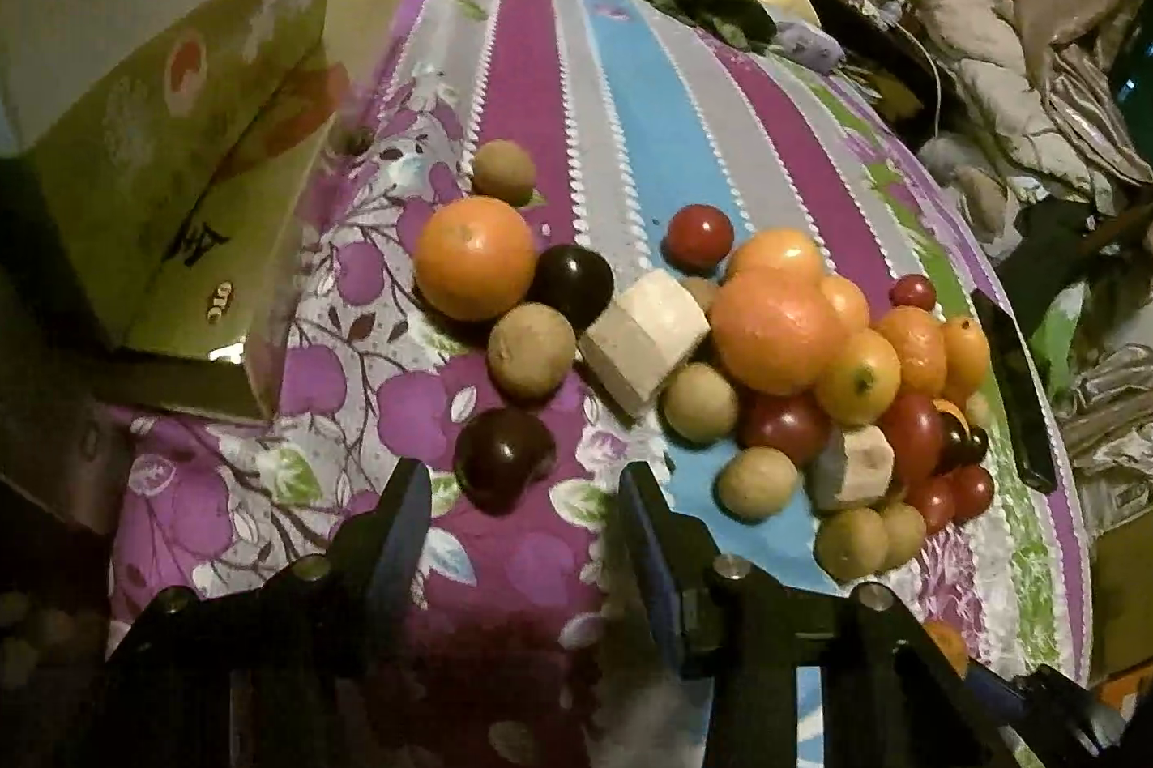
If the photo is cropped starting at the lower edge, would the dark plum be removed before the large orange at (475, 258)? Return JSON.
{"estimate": "yes"}
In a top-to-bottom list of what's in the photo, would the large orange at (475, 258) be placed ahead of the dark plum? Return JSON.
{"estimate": "yes"}
